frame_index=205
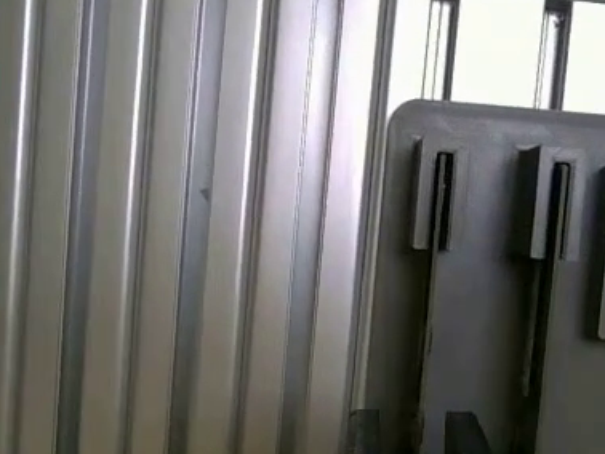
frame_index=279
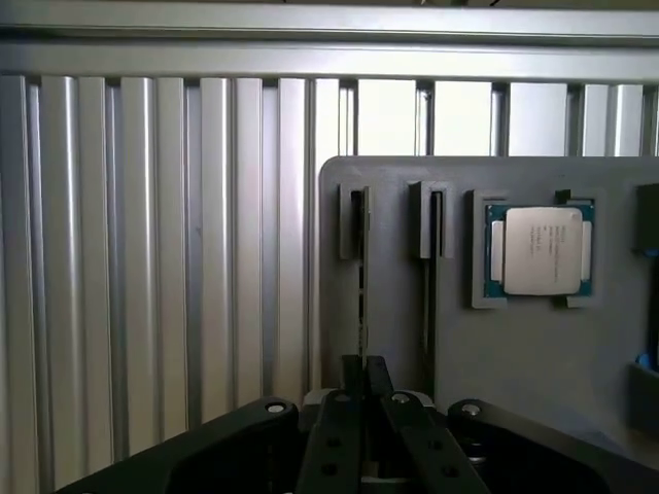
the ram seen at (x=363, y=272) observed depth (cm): 20.0
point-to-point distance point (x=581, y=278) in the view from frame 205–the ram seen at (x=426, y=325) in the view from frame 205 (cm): 5.6
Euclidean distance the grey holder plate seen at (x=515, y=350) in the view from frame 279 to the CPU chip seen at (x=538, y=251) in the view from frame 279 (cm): 5.3
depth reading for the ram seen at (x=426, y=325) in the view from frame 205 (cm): 21.0
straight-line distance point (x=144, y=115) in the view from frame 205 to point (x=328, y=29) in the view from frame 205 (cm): 7.2
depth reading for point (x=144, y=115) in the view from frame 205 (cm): 22.9
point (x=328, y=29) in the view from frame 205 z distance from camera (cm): 22.5
